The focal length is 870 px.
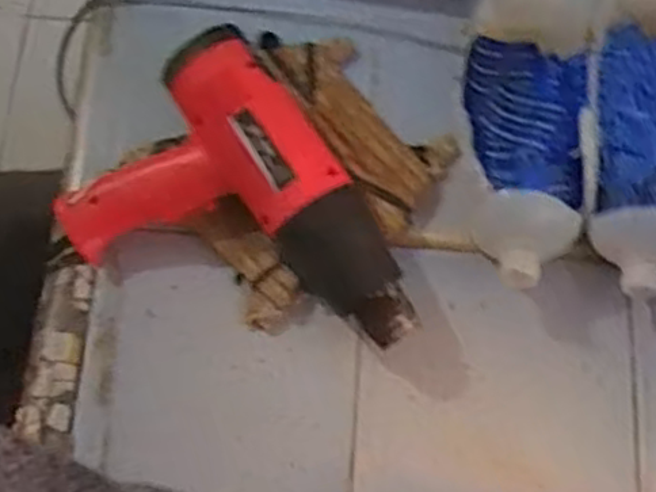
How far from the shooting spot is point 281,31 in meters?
0.753

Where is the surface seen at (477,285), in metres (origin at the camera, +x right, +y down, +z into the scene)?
(0.113, 0.030, 0.653)

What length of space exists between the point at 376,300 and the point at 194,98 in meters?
0.190

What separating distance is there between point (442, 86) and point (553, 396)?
0.270m

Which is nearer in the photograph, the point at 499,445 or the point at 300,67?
the point at 499,445

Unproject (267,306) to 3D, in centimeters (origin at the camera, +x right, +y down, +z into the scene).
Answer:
(-4.4, 4.5, 63.5)

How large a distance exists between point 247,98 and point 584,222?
0.831 ft

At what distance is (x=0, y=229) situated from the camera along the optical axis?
167.6 cm

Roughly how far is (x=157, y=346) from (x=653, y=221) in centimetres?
36.5

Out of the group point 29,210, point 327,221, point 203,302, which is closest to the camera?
point 327,221

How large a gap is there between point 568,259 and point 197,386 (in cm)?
29.3

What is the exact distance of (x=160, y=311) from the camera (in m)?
0.644

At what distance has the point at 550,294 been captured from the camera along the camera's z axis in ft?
2.122

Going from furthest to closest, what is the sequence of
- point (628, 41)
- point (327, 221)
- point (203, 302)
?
point (628, 41)
point (203, 302)
point (327, 221)

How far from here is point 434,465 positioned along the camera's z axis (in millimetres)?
599

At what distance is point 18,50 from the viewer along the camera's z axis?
1818 mm

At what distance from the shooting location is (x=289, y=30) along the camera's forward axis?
2.460 ft

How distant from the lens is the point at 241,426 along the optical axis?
0.623 m

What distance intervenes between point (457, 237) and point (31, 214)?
120.3cm

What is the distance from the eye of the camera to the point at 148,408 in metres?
0.627

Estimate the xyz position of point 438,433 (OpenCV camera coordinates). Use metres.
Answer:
(0.078, 0.132, 0.611)

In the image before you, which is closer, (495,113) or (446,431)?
(446,431)

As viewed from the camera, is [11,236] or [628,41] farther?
[11,236]
